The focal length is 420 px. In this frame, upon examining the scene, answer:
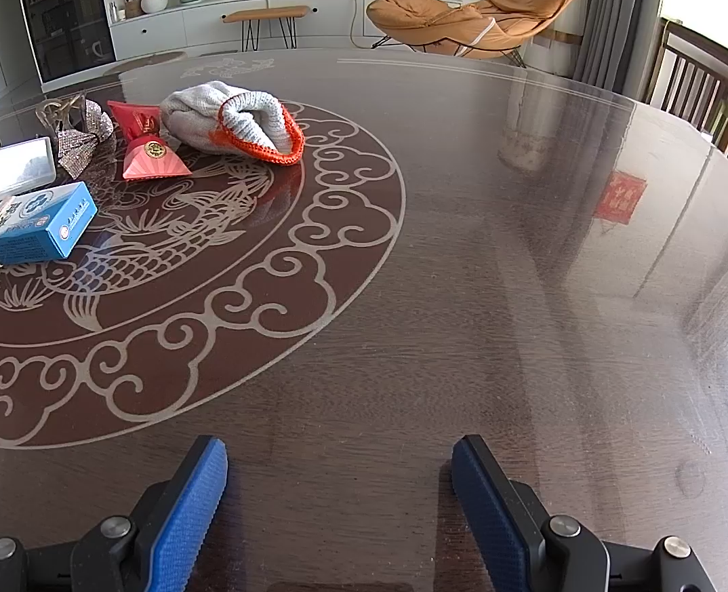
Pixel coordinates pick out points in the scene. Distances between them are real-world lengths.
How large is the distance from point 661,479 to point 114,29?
11.869 ft

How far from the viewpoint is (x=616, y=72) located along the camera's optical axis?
6.290 ft

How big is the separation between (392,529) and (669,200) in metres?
0.333

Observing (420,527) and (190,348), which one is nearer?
(420,527)

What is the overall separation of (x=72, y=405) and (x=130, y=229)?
113 mm

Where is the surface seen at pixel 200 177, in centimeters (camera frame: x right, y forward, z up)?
(-10.2, 24.5, 7.8)

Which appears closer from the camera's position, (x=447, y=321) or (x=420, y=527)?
(x=420, y=527)

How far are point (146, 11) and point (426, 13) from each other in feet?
6.830

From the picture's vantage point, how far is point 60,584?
52 mm

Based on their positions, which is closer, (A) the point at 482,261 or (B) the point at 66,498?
(B) the point at 66,498

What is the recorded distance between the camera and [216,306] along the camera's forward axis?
0.171 meters

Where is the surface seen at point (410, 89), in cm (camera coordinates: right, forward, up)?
(4.8, 37.4, 20.4)

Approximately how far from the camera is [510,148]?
29.3 cm

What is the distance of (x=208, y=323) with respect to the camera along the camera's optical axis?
0.164m

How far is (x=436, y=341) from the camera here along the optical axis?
162 millimetres

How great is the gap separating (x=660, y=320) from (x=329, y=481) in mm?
183

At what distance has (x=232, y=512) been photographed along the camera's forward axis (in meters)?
0.112

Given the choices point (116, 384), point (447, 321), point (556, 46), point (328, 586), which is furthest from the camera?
point (556, 46)

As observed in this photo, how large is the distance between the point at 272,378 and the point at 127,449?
6.0 centimetres

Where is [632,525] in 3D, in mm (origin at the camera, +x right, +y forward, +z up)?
(98, 109, -78)

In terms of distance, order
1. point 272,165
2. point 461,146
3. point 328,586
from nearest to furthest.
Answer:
point 328,586 → point 272,165 → point 461,146

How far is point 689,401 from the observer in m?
0.145

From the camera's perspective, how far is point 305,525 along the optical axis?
0.366 ft
